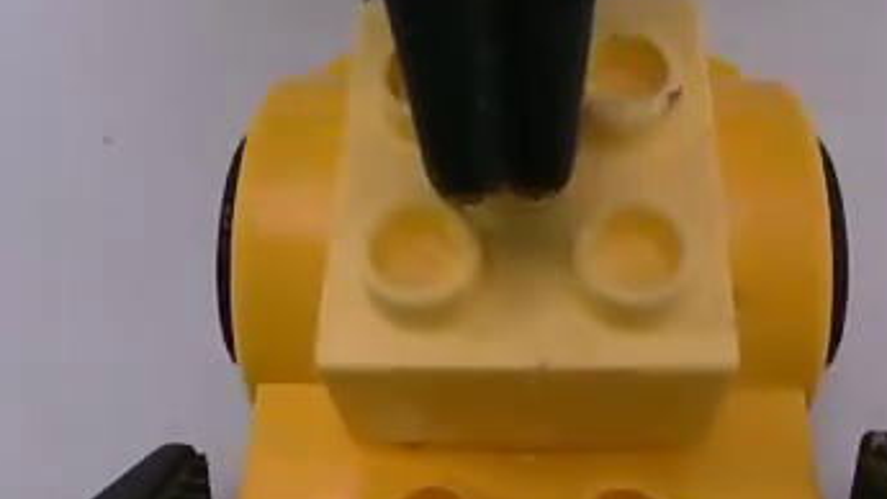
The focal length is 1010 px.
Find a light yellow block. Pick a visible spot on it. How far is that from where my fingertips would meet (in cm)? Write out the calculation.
Where the fingertips would meet: pixel (524, 497), depth ≈ 9.5 cm
Light yellow block: pixel (561, 322), depth ≈ 7.6 cm
Ahead = object depth − fingertip depth = 7.6 − 9.5 = -1.9 cm
Right of the fingertips ≈ 0.3 cm
Down from the fingertips ≈ -2.0 cm
Distance = √(ahead² + right² + down²) = √((-1.9)² + 0.3² + (-2.0)²) = 2.8 cm
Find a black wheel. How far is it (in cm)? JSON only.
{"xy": [224, 322], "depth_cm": 9.8}
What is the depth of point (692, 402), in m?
0.079
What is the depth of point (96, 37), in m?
0.148
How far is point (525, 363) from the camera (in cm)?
7.4
